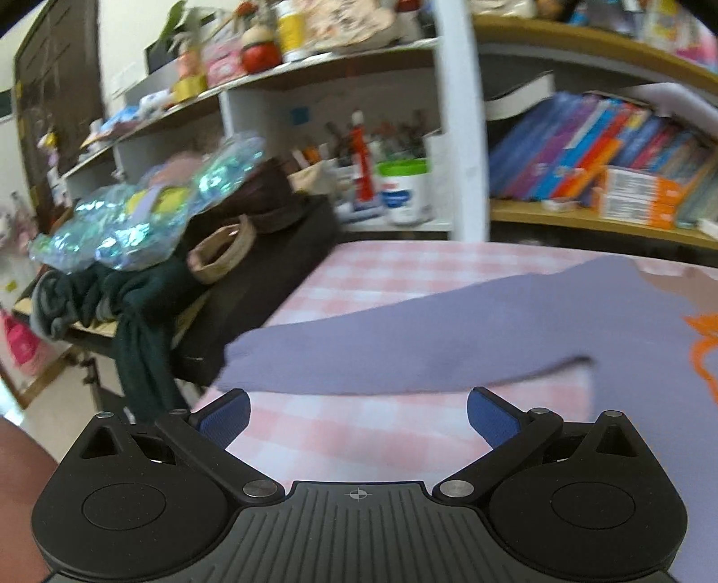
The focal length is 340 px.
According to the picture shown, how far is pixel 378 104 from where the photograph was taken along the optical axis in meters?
0.608

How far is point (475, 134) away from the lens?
0.365 meters

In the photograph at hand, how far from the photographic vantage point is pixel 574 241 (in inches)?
17.21

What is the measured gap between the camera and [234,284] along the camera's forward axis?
1.129ft

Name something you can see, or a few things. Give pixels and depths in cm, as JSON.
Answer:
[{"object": "dark box", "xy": [269, 286], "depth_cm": 35.6}, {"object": "sleeve cuff", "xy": [237, 359], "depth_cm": 26.7}, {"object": "pink checked cloth", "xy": [359, 431], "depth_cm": 20.1}]

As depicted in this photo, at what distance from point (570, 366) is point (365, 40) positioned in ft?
1.425

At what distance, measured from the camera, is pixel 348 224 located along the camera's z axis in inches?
22.19

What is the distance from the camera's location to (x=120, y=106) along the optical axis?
0.766m

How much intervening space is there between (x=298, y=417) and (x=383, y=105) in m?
0.636

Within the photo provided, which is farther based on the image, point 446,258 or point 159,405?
point 446,258

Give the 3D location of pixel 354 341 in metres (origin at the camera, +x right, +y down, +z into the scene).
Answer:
(-0.005, 0.026, 0.281)

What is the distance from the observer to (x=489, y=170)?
458 mm

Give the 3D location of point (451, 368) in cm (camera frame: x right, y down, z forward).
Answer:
(6.6, 4.3, 23.5)

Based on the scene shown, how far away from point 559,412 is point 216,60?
704 mm

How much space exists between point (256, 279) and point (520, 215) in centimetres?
36.0

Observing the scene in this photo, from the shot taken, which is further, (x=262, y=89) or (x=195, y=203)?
(x=262, y=89)

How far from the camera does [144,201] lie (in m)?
0.363

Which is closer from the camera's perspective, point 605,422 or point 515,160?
point 605,422
